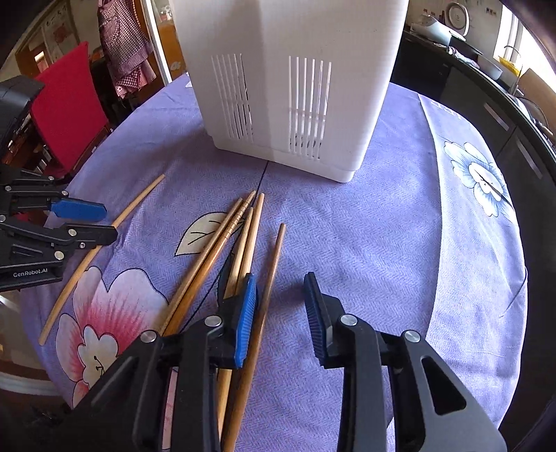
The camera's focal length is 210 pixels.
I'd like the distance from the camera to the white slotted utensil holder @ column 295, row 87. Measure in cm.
around 10.3 cm
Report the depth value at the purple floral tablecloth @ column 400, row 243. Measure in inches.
around 5.4 in
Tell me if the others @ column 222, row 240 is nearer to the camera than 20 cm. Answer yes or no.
yes
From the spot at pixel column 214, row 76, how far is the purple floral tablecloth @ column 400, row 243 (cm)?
around 17.5 cm
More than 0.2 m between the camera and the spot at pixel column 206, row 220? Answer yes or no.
no
